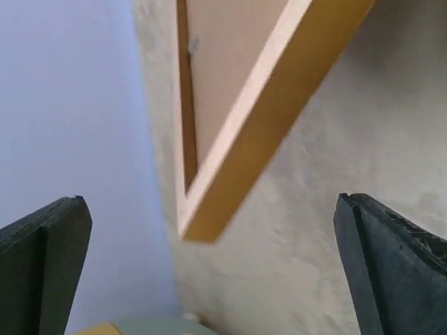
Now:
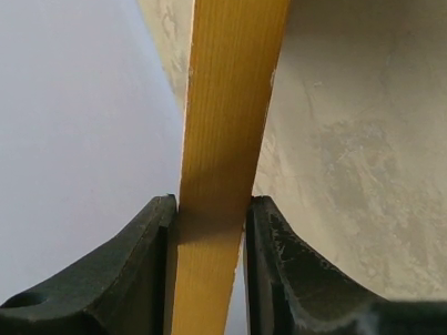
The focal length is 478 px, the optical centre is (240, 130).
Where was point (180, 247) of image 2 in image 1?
moved
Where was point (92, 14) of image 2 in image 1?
out of view
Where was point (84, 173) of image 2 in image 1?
[27, 92]
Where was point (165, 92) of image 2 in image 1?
[128, 35]
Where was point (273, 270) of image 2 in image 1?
on the gripper
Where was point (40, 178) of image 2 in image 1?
out of view
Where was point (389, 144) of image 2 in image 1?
[325, 118]
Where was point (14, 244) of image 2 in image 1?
out of view
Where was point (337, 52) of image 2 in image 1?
hidden
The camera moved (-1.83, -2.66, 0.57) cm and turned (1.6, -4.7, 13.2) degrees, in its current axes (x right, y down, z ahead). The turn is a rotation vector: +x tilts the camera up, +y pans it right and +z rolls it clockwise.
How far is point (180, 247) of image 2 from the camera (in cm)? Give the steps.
In image 1: it moved, so can't triangulate
Depth by eye ≈ 14.4 cm
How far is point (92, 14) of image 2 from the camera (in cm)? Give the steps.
In image 1: out of view, so can't triangulate
Depth by eye ≈ 60.3 cm
